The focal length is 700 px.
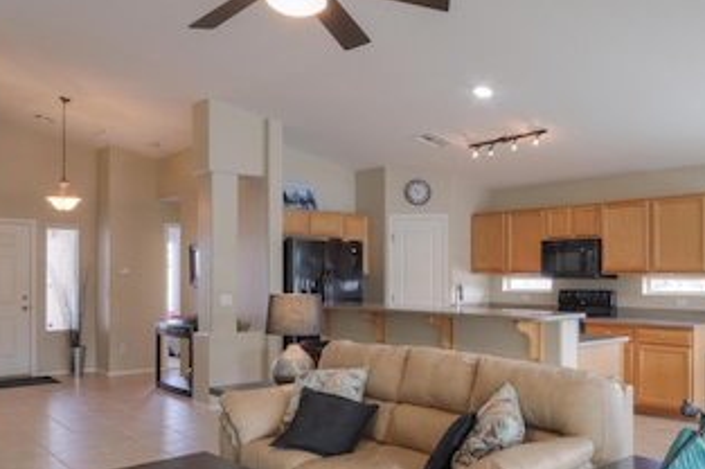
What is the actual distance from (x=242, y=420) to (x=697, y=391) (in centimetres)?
410

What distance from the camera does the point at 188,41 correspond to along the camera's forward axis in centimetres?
579

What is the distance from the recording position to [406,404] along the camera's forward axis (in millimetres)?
3723

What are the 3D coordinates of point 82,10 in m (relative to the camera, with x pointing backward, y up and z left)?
(-5.55, 1.61, 1.88)

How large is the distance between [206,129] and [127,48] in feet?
3.79

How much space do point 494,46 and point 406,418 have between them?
265 cm

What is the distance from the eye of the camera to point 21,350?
1001 centimetres

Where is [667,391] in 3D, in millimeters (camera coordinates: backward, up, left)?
(-5990, -1434, -2877)

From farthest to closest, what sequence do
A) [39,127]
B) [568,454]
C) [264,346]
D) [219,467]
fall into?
1. [39,127]
2. [264,346]
3. [219,467]
4. [568,454]

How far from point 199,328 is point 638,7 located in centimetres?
515

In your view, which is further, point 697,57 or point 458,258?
point 458,258

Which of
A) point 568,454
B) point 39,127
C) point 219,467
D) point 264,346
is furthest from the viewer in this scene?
point 39,127

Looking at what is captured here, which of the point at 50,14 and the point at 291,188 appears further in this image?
the point at 291,188

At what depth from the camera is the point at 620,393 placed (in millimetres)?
2894

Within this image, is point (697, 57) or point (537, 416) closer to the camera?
point (537, 416)

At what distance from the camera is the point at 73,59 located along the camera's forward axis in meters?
6.70

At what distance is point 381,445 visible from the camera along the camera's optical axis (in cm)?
363

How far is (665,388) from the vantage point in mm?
6009

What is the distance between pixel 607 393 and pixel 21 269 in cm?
884

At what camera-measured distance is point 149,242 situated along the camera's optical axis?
10.2m

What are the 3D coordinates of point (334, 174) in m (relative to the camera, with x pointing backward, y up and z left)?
(-8.69, 0.72, 0.16)

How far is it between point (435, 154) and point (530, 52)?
9.45ft

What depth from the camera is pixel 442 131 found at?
6875 millimetres
